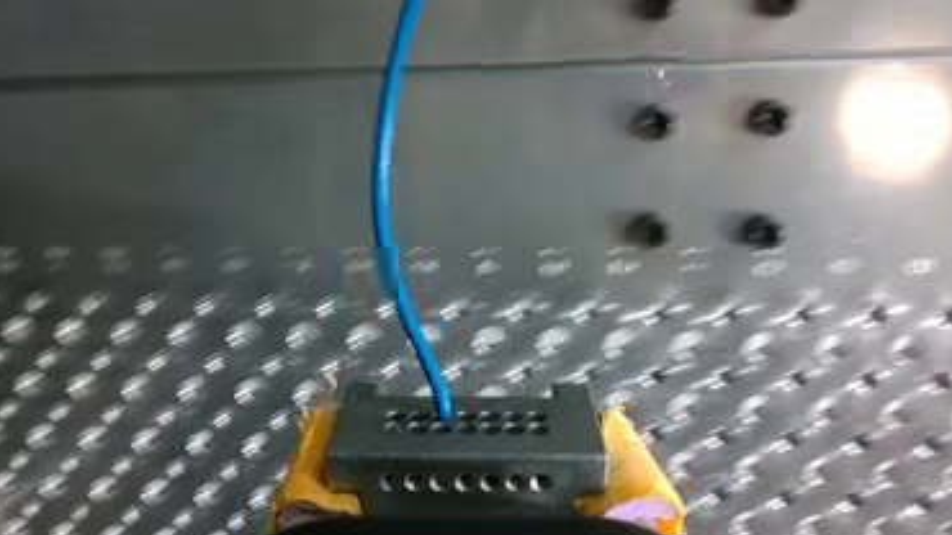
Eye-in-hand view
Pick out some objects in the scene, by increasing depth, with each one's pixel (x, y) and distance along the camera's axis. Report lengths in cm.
- black bolt: [765, 117], 20.8 cm
- black bolt: [652, 122], 21.2 cm
- black bolt: [760, 232], 21.8 cm
- black bolt: [647, 230], 22.2 cm

